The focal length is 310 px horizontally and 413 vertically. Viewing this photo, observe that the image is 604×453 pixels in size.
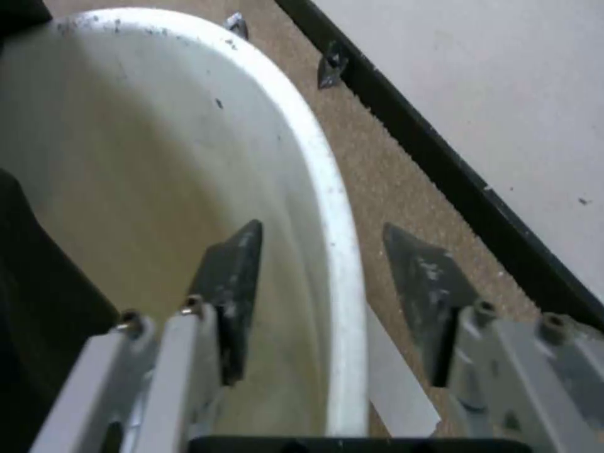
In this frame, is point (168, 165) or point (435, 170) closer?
point (168, 165)

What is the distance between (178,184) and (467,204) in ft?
1.142

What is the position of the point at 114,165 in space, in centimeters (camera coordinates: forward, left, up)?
(21.1, 13.2, 3.3)

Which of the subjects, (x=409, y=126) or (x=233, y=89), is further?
(x=409, y=126)

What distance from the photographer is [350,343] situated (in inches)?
4.14

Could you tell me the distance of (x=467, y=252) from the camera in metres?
0.382

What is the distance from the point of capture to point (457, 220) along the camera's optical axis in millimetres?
401

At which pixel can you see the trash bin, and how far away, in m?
[340, 251], 0.117 m

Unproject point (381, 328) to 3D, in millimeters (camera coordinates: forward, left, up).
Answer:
(349, -87, -85)

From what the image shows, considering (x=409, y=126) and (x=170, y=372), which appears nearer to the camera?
(x=170, y=372)

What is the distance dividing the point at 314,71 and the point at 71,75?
1.278ft

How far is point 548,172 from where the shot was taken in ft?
0.977

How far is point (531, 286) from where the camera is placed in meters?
0.350

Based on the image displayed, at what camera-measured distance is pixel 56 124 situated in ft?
0.619

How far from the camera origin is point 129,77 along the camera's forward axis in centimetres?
18.0

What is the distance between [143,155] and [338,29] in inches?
15.31

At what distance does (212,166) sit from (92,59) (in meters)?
0.081

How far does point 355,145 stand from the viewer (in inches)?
17.98
